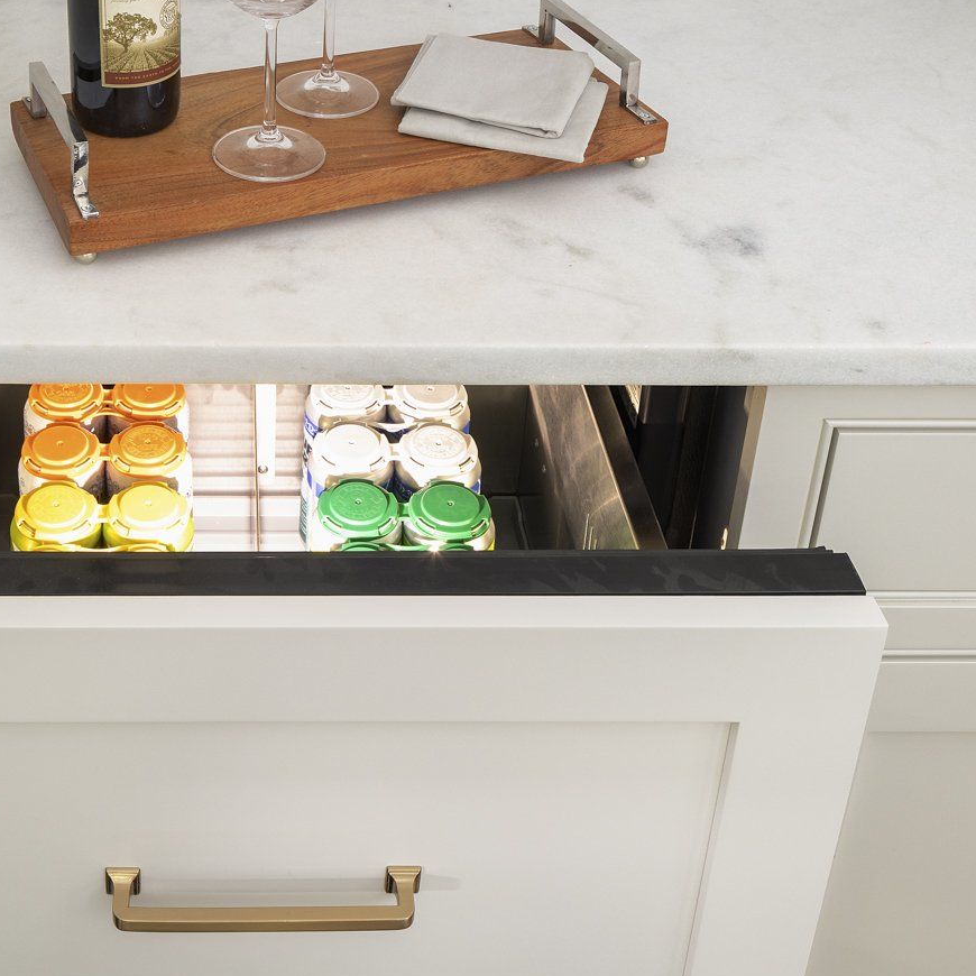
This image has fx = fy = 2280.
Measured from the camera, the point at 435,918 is 128cm away.
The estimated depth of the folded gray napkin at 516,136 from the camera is 146cm.
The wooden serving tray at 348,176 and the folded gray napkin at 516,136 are 12cm apart.
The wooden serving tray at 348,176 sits 143cm from the camera.
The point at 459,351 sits 131cm from the camera.
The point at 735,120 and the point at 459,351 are 38cm apart.
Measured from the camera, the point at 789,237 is 142cm away.
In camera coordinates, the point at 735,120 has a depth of 157cm.
